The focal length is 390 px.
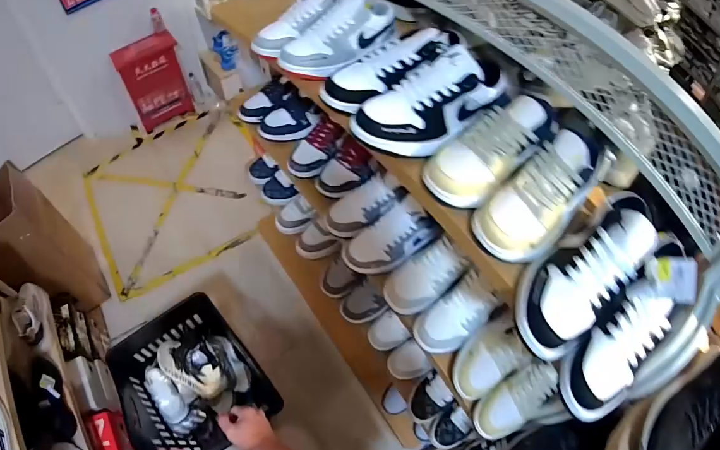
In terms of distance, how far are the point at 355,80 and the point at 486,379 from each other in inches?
20.69

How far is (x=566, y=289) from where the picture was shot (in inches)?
14.95

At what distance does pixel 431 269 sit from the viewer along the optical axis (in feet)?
2.352

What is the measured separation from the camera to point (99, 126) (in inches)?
66.51

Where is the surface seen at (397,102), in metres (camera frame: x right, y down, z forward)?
(0.057, -0.165, 0.512)

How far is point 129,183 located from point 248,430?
5.189 ft

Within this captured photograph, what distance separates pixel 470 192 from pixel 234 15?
68.9 cm

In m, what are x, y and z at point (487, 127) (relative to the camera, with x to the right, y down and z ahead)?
(0.173, -0.126, 0.484)

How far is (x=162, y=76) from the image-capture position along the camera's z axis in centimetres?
162.0

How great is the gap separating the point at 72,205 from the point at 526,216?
200.5 cm

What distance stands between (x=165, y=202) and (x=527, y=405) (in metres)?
1.640

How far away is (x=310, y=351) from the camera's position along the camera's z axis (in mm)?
1296

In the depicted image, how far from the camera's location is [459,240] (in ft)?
1.639

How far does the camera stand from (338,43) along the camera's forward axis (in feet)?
1.979

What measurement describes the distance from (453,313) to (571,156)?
1.181 ft

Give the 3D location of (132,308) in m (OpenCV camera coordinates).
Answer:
(-0.882, 0.331, 1.306)

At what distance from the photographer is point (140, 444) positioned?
2.076ft

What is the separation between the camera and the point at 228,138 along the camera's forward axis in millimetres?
1817
